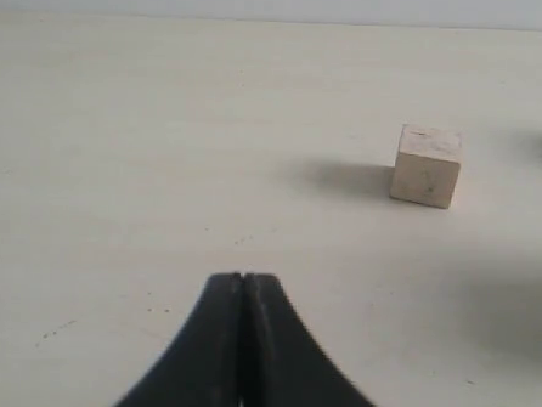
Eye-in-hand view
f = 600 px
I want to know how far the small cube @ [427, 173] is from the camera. Looks like 15.7 in.
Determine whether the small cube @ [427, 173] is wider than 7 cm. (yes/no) No.
